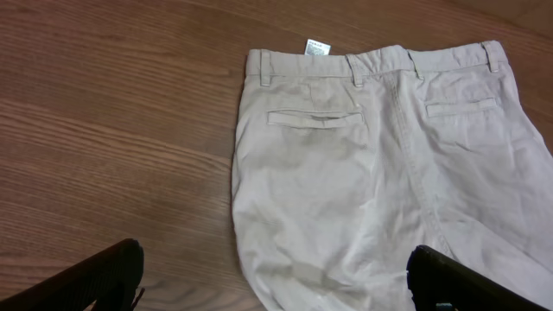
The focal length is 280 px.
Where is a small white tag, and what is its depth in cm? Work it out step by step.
Pixel: (315, 47)
Endpoints: (306, 46), (329, 53)
Size in the image = sqrt((329 - 306)^2 + (53 - 46)^2) = 24 px
Real size: about 3.8 cm
Distance from the camera = focal length * real size / size in the image = 280 * 3.8 / 24 = 44.3 cm
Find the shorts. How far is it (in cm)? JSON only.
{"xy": [392, 156], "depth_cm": 42.3}
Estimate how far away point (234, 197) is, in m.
0.37
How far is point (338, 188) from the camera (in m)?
0.40
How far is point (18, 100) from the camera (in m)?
0.34
